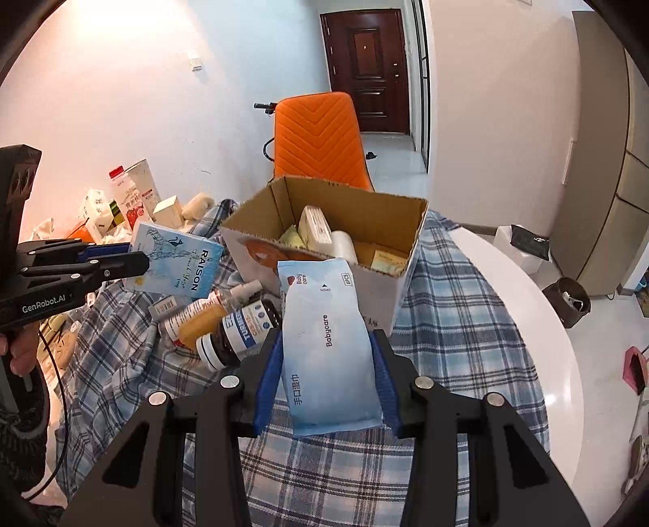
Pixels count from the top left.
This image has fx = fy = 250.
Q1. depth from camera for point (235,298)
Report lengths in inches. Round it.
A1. 11

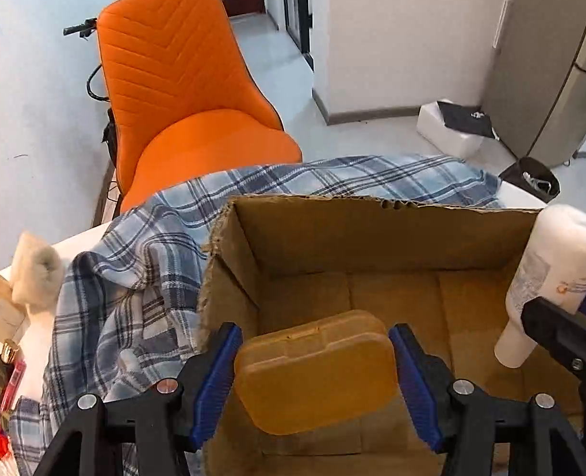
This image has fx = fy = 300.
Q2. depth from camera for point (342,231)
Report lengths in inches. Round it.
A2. 6

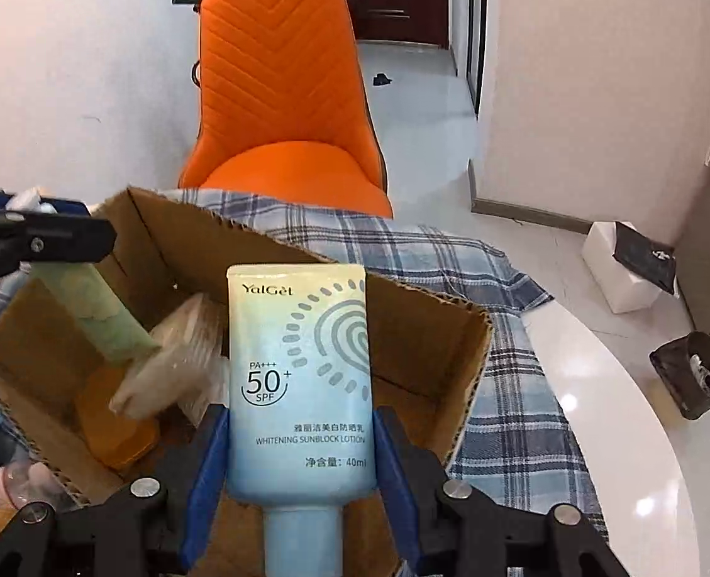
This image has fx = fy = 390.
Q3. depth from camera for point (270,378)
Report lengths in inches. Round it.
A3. 4

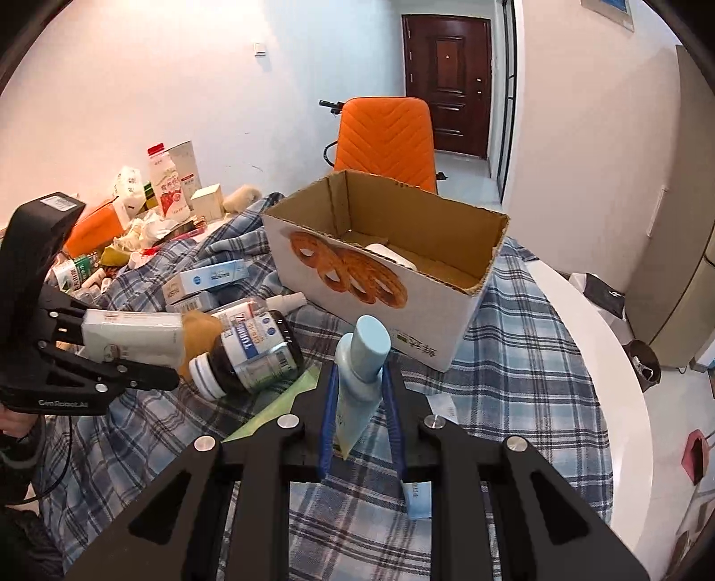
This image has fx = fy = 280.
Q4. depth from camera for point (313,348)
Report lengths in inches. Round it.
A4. 10

